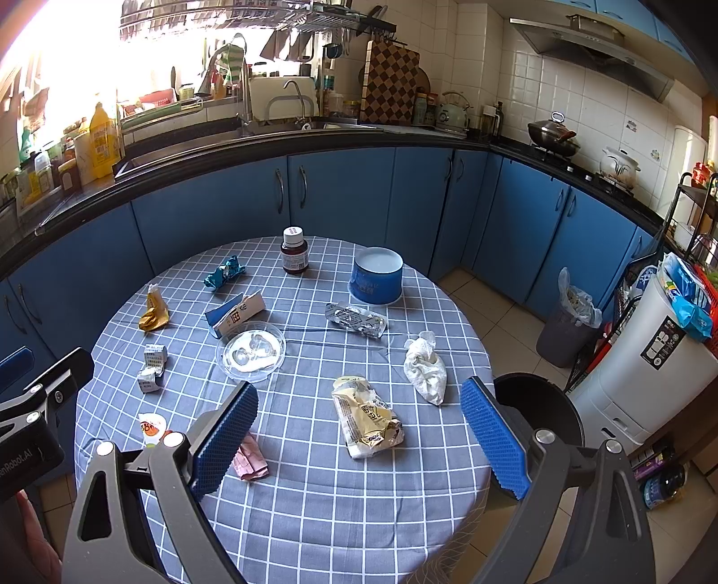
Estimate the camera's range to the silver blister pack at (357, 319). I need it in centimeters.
34 centimeters.
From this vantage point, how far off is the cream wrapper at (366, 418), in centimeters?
25 centimeters.
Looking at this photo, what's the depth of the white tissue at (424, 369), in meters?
0.29 meters.
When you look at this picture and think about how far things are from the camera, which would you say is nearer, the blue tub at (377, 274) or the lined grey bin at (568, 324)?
The blue tub.
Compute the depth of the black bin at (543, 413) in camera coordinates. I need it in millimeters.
395 millimeters.
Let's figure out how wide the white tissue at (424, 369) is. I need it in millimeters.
46 millimeters.
